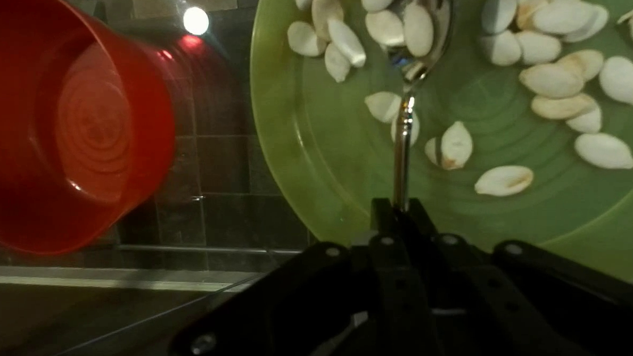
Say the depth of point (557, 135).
About 6.2 inches
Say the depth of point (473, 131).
About 6.5 inches
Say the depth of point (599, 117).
About 5.9 inches
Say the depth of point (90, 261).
About 49.4 inches
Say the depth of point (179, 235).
About 44.5 inches
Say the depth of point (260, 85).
About 7.0 inches
